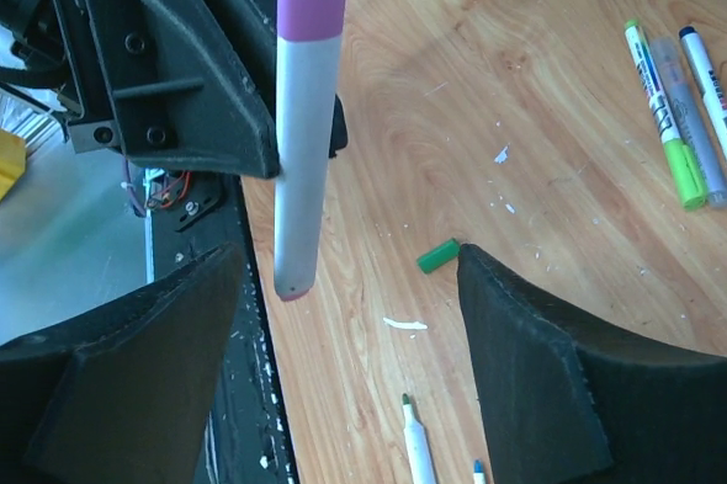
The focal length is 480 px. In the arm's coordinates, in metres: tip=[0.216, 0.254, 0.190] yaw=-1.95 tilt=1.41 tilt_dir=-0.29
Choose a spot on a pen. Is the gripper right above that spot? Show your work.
Pen: pixel (685, 171)
Spot straight below the gripper: (347, 256)
Offset right in the image ≈ 0.121 m
Offset up in the image ≈ 0.086 m
Image right, in the arm's axes = (cos(yaw), sin(yaw)) = (cos(-1.95), sin(-1.95)) = (-0.370, -0.929)
Image up, in the arm's axes = (-sin(yaw), cos(yaw)) = (0.929, -0.370)
Move = offset right × image right + offset up × image up = 0.121 × (-0.370, -0.929) + 0.086 × (0.929, -0.370) = (0.035, -0.144) m
New position = tip + move = (0.216, 0.254) + (0.035, -0.144) = (0.251, 0.110) m
Distance to move = √(0.035² + (-0.144)²) = 0.148 m
Lined up (within 0.02 m)? 0.148 ≥ 0.02, so no
